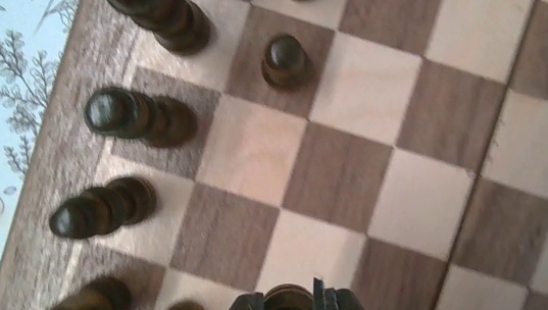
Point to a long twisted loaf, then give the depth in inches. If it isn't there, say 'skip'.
skip
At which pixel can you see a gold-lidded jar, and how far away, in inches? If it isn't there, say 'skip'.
skip
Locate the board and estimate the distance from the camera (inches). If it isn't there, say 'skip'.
(454, 116), 6 in
